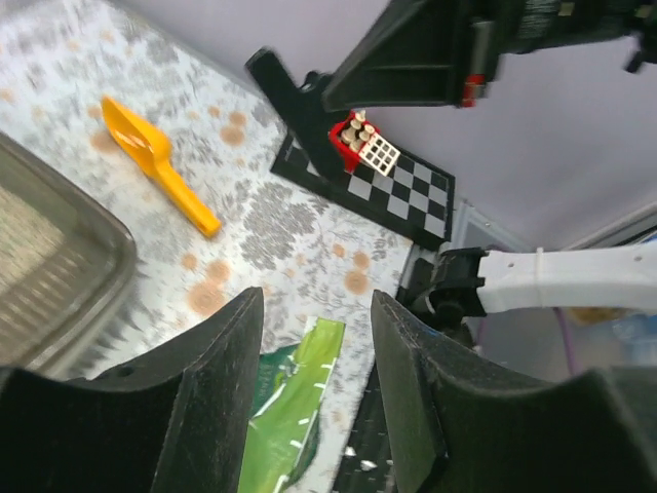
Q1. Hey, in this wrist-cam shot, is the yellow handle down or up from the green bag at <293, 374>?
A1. Up.

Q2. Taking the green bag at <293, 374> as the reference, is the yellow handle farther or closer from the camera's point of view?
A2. Farther.

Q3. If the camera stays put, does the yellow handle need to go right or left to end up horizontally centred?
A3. Right.

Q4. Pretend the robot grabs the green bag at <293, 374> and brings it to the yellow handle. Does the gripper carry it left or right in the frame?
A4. Left.

